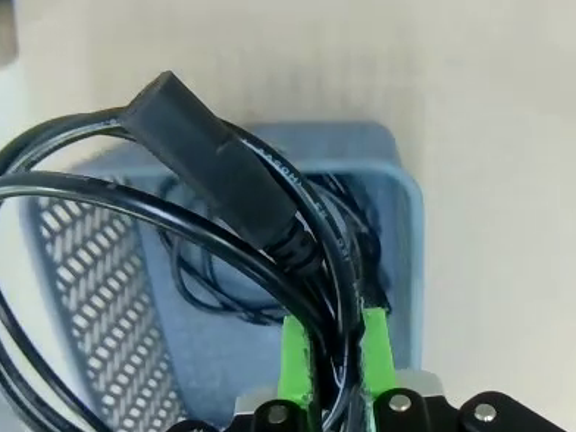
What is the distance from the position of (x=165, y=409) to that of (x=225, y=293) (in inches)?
5.11

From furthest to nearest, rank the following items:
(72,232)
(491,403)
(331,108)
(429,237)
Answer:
(429,237) > (331,108) > (72,232) > (491,403)

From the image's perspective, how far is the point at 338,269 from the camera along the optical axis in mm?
134

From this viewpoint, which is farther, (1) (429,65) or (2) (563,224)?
(2) (563,224)

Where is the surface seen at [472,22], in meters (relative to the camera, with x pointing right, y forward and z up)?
(0.118, 0.319, 0.128)

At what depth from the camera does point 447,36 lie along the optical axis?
0.326 m

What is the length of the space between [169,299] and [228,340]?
0.202ft

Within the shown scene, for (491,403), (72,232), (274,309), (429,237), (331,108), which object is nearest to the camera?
(491,403)

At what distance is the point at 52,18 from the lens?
0.366 metres

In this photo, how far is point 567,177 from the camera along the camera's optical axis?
0.347 metres

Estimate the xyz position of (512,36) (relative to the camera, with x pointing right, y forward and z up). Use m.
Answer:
(0.146, 0.317, 0.120)

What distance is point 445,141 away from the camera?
1.162ft

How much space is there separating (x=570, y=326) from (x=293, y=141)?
0.933 ft

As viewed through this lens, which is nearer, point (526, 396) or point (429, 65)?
point (429, 65)

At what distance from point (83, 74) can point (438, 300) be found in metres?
0.328

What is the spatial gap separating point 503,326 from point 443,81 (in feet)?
0.680

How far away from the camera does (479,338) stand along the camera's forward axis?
0.413m

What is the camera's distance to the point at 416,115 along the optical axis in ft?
1.152

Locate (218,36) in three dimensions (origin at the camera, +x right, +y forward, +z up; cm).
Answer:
(-5.0, 35.2, 12.3)

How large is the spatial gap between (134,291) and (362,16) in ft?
0.880

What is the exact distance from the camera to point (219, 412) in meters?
0.490

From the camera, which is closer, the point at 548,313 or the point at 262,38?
the point at 262,38

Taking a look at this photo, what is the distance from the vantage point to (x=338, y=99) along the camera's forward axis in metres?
0.356
